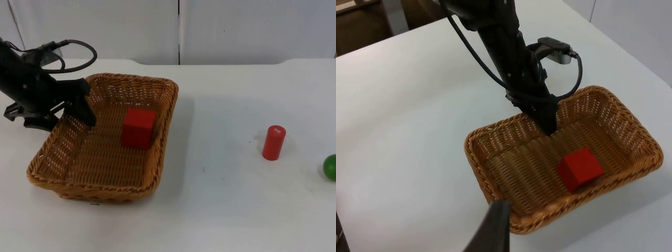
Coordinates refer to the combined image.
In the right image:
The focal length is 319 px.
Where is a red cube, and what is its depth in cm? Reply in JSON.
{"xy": [579, 168], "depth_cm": 50.4}
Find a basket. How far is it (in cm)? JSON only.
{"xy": [525, 222], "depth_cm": 47.1}
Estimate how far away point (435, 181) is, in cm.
56.2
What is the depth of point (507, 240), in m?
0.085
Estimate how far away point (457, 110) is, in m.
0.655
